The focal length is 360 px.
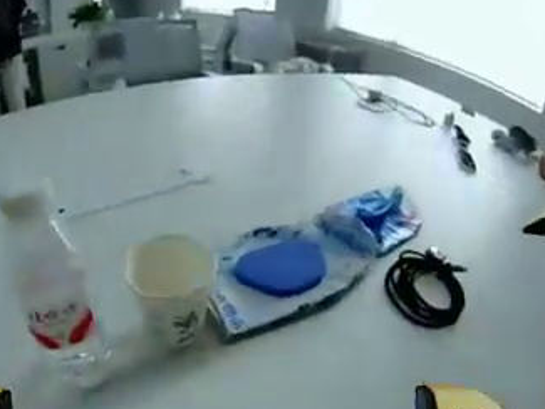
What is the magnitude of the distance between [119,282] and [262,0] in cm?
347.0

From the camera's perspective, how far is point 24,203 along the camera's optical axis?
146 mm

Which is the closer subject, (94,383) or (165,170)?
(94,383)

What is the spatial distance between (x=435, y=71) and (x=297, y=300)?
7.453 ft

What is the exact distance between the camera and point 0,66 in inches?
72.35

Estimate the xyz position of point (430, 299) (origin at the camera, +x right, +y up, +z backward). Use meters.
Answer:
(0.191, -0.105, -0.384)

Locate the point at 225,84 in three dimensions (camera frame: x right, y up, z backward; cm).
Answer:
(-13.4, 37.5, -106.1)

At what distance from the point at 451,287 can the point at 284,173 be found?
0.316 metres

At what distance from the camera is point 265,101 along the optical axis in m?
0.947

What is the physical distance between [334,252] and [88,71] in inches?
88.63

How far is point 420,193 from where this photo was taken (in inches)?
24.23

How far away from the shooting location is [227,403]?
0.805 feet

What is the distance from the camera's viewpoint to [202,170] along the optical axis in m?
0.558

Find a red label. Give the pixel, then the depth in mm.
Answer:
[47,304], 169 mm

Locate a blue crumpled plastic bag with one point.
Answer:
(366, 220)

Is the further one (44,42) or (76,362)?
(44,42)

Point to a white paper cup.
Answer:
[170, 285]

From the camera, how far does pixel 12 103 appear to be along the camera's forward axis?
2.018 meters

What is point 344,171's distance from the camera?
633mm

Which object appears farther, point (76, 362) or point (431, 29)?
point (431, 29)
